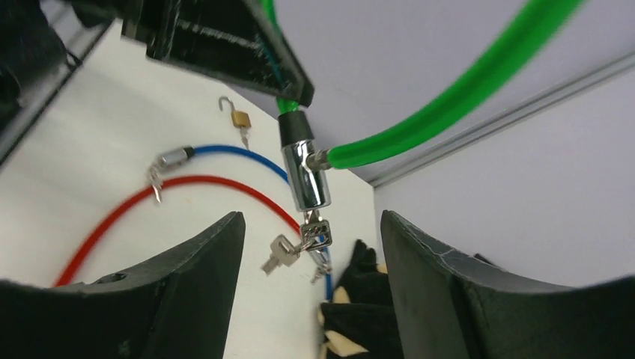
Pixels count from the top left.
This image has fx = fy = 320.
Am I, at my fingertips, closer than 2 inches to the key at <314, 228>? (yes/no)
yes
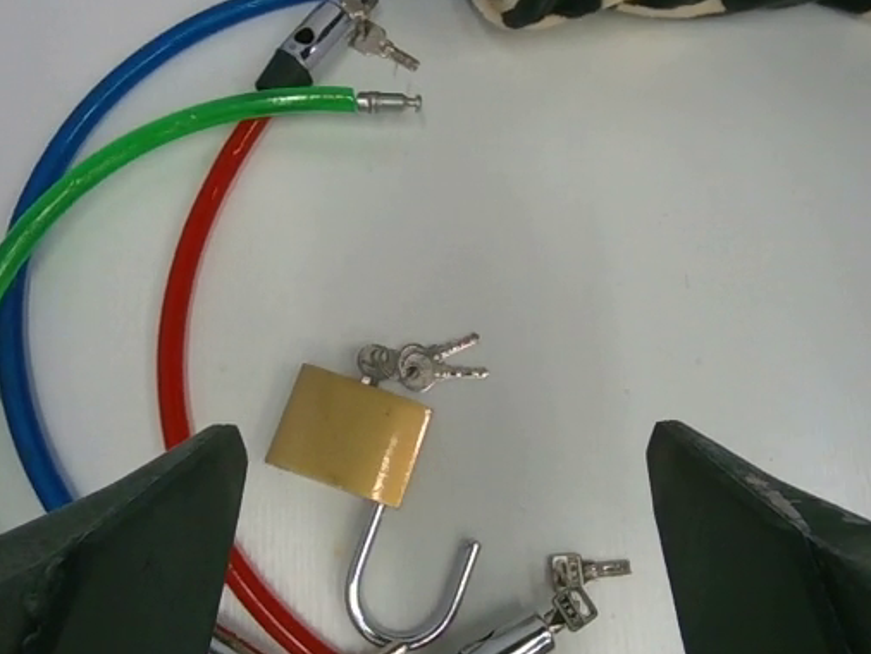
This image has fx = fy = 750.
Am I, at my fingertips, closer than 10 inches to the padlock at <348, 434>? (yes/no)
yes
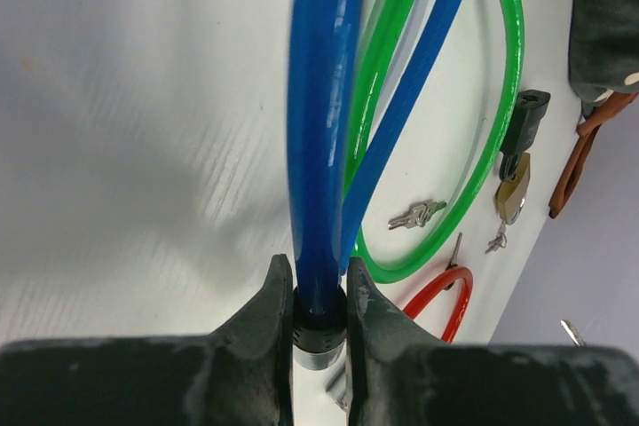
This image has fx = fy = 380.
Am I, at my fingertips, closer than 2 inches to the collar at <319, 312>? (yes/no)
yes
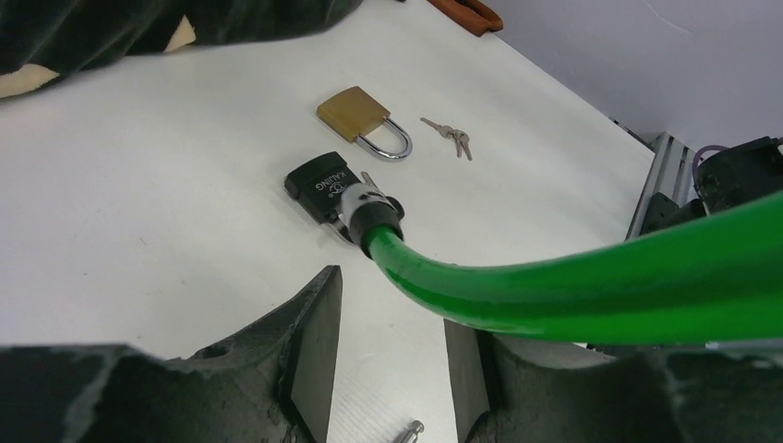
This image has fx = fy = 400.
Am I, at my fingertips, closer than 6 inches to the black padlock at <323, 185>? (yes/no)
no
